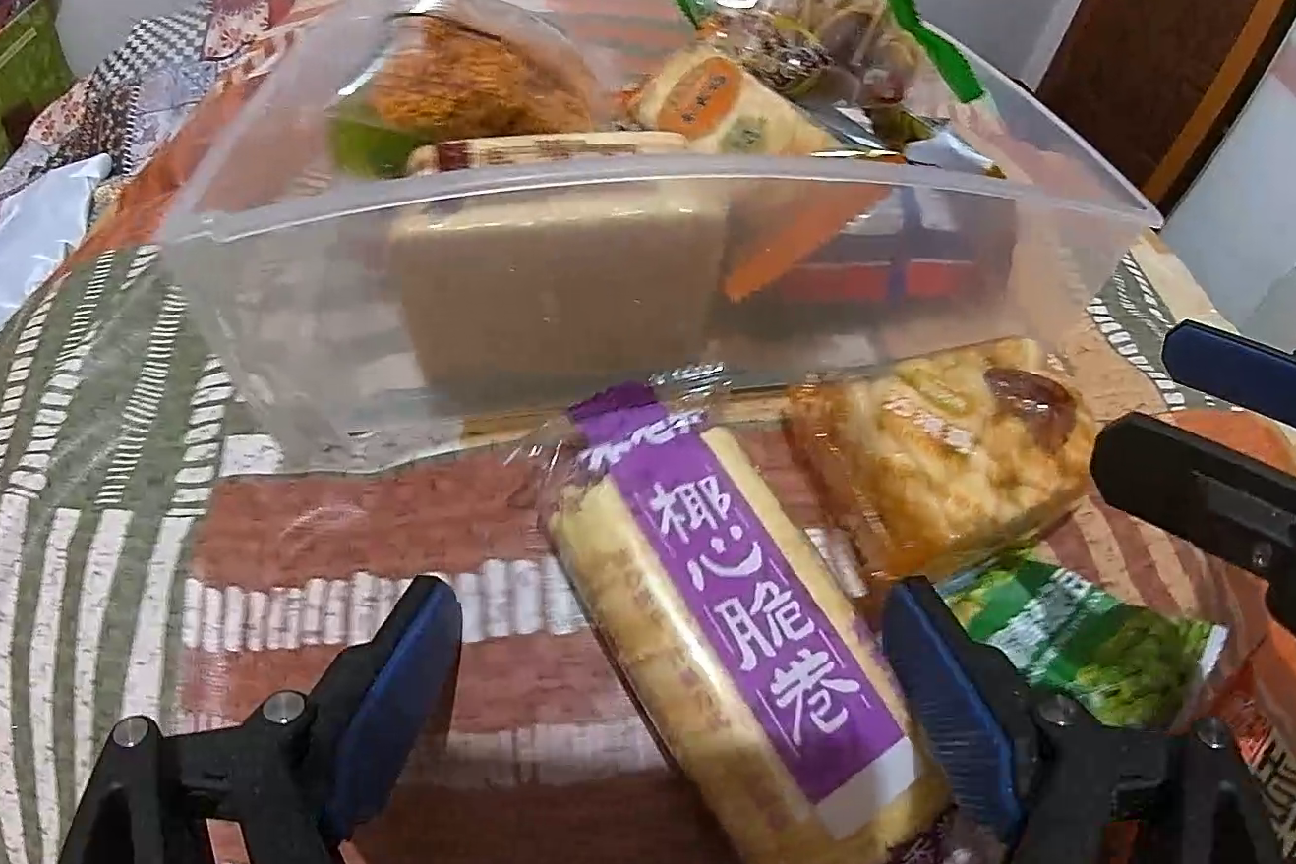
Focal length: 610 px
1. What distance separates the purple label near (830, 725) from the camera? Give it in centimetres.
Somewhere near 8.9 centimetres.
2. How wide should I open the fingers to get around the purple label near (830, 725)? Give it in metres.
Probably around 0.019 metres.
